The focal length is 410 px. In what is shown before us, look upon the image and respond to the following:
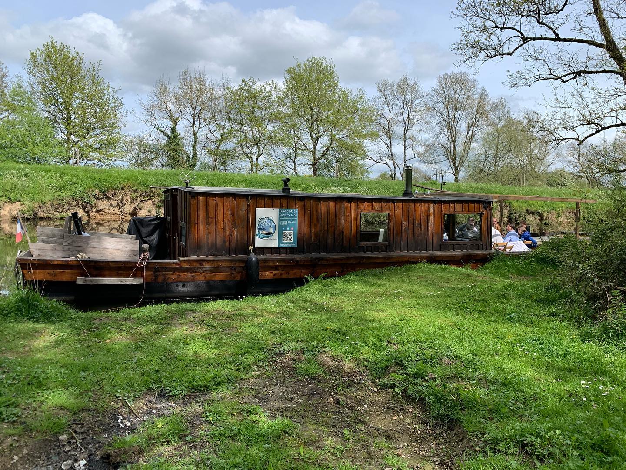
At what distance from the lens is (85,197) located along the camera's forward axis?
22547mm

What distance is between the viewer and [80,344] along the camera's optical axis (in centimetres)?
520

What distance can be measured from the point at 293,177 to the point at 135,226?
17803 millimetres

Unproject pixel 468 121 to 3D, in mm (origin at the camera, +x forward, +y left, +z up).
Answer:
(40594, -15269, 11105)

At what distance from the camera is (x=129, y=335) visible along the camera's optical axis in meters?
5.76

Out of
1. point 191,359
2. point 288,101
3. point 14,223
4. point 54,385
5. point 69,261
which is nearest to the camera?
point 54,385

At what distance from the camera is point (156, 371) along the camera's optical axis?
176 inches

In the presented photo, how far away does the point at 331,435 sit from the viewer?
3.46m

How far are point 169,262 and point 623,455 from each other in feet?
28.6

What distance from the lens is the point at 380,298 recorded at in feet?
26.4

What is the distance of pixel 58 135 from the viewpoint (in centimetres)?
2692

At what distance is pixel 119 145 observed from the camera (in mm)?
28188

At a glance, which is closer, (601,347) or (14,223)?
(601,347)

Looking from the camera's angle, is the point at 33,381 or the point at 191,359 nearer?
the point at 33,381

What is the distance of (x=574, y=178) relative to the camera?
8.99m

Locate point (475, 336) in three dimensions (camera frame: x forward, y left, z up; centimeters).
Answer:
(543, -214, -134)

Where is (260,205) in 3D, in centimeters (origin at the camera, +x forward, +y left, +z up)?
(1047, 134, 75)

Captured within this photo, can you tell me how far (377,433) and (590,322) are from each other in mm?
3998

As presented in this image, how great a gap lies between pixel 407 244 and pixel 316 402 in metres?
9.04

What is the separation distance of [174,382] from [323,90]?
28445mm

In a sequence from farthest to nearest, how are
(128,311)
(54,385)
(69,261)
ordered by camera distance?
(69,261), (128,311), (54,385)

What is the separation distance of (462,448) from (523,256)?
1176cm

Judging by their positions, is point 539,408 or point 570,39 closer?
point 539,408
